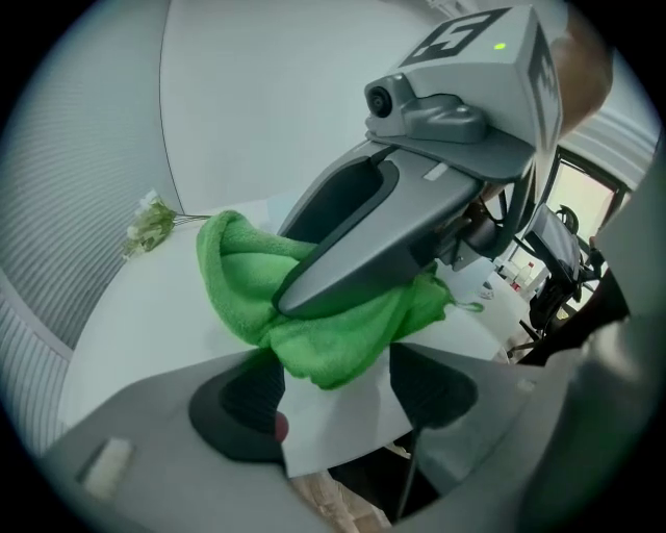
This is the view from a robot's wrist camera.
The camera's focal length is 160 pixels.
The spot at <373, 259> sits 67 mm from the camera.
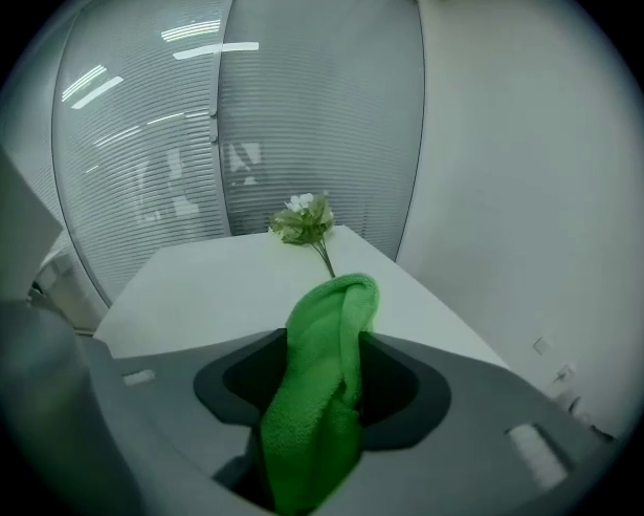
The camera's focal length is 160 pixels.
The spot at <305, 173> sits 645 mm from the camera.
